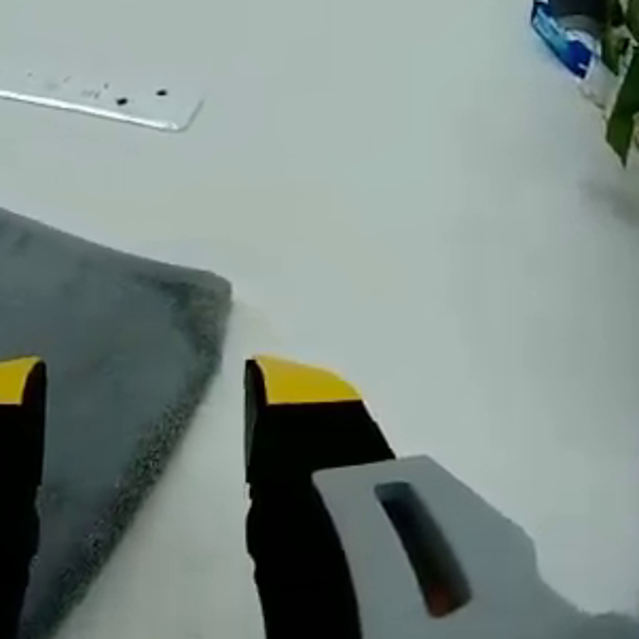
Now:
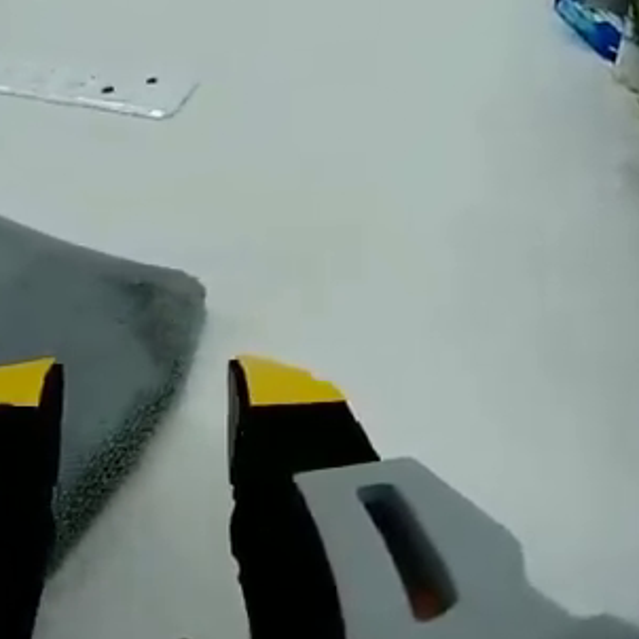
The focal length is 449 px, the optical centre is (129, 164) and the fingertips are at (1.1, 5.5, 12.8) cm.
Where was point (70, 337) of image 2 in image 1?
[117, 335]
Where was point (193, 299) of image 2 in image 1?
[221, 297]
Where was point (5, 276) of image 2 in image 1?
[54, 283]
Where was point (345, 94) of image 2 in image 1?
[338, 110]
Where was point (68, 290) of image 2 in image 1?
[111, 294]
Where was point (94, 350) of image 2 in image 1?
[138, 346]
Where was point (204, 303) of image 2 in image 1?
[230, 299]
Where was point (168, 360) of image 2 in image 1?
[203, 355]
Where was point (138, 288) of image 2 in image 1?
[174, 289]
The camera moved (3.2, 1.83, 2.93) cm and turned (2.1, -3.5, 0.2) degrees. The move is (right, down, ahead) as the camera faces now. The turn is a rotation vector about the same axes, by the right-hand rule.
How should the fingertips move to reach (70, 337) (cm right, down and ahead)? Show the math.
In image 1: (117, 335)
Lens distortion: small
Without the rotation = (117, 335) rotated by (-2.1, 3.5, -0.2) degrees = (145, 354)
Disparity in x = 145 − 70 = 75 px
Pixels from centre = 145 − 129 = 16 px
Depth = (focal length × move right − pixels from centre × move ahead) ÷ disparity = (449 × 3.2 − 16 × 2.93) ÷ 75 = (1436.8 − 46.88) ÷ 75 = 1389.92 ÷ 75 = 18.5 cm
Right of the camera ≈ -2.6 cm
Down from the camera ≈ 7.6 cm
From the fingertips = (right, down, depth) − fingertips = (-2.6, 7.6, 18.5) − (1.1, 5.5, 12.8) = (-3.7, 2.1, 5.7) cm
Between the fingers? no
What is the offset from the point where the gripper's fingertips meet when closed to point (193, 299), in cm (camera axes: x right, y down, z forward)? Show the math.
In image 1: (221, 297)
Lens distortion: small
Without the rotation = (221, 297) rotated by (-2.1, 3.5, -0.2) degrees = (252, 317)
Disparity in x = 252 − 193 = 59 px
Pixels from centre = 252 − 129 = 123 px
Depth = (focal length × move right − pixels from centre × move ahead) ÷ disparity = (449 × 3.2 − 123 × 2.93) ÷ 59 = (1436.8 − 360.39) ÷ 59 = 1076.41 ÷ 59 = 18.2 cm
Right of the camera ≈ 2.7 cm
Down from the camera ≈ 5.7 cm
From the fingertips = (right, down, depth) − fingertips = (2.7, 5.7, 18.2) − (1.1, 5.5, 12.8) = (1.6, 0.2, 5.4) cm
Between the fingers? no
